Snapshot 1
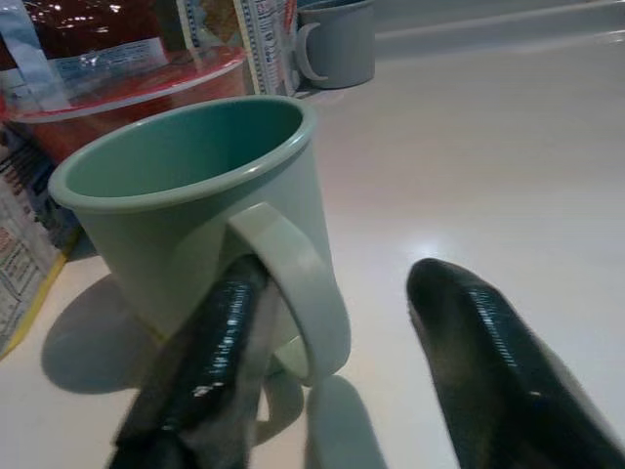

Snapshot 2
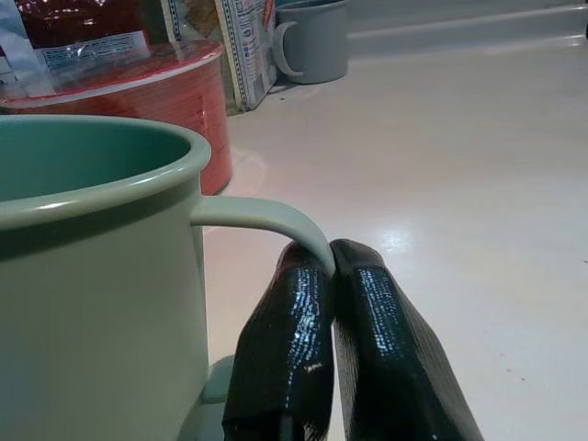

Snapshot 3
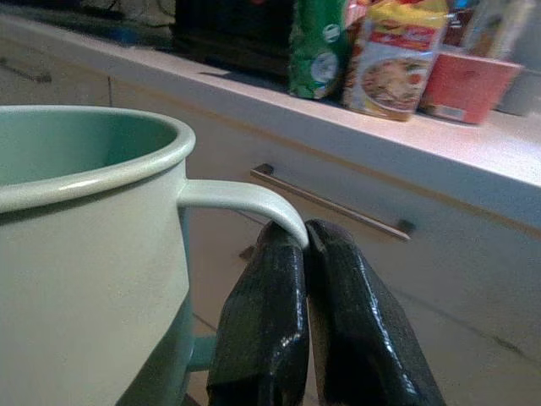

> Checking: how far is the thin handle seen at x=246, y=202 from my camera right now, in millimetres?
86
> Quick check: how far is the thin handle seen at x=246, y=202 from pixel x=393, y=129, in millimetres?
342
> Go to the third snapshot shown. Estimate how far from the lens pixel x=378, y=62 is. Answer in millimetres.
404
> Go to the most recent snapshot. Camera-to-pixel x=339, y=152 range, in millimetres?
380
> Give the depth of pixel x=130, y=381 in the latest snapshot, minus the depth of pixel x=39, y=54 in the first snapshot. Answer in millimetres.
-161
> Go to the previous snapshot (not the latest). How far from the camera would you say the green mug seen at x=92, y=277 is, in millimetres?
69
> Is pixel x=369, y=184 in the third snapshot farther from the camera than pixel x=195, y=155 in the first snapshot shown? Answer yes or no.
Yes.
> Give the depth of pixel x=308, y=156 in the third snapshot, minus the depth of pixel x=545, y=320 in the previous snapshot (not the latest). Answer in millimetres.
274
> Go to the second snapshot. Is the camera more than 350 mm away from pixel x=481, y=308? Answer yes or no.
No.
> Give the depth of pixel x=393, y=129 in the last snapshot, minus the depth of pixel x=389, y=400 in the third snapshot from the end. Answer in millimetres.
256
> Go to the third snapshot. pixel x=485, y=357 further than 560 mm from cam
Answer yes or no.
No.
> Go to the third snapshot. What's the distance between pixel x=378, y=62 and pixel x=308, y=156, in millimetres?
138
